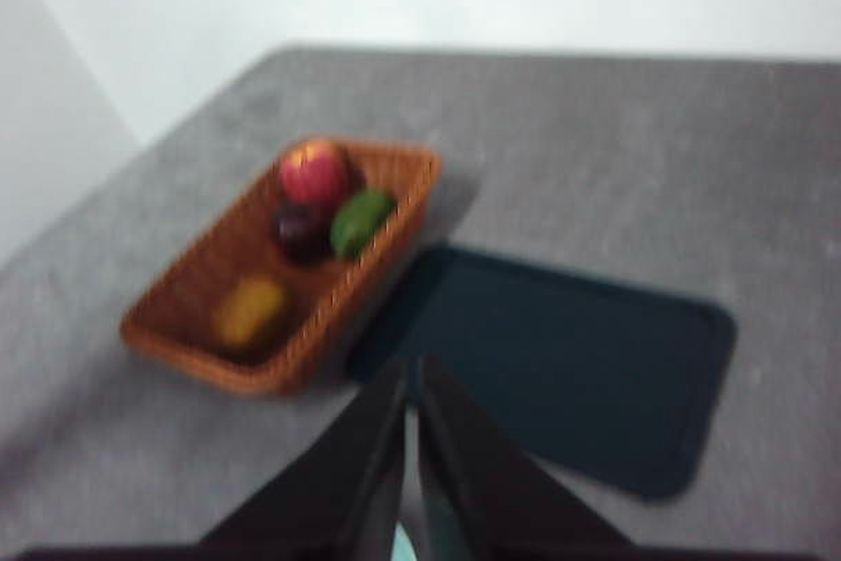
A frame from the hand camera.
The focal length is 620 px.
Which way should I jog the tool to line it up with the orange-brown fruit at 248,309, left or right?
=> Left.
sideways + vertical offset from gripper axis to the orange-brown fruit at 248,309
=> Left: 13.4 cm, down: 18.3 cm.
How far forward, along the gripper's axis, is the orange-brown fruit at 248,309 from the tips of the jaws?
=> ~36.0 cm.
